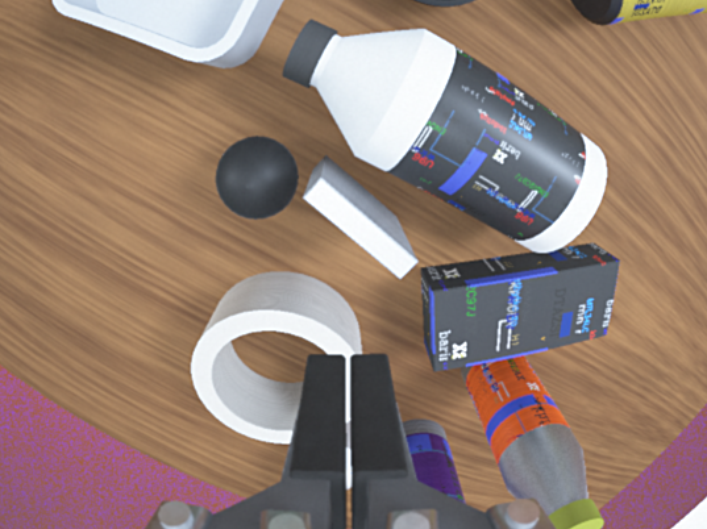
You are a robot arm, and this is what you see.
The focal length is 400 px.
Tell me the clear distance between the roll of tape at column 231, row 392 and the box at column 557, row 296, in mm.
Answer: 42
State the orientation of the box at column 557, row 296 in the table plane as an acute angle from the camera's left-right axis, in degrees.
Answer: 7
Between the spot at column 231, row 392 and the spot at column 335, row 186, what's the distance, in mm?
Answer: 153
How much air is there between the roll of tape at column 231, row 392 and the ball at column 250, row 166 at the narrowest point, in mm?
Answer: 41
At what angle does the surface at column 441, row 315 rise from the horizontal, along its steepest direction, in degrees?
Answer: 0
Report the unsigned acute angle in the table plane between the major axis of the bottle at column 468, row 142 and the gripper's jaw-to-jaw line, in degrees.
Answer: 27
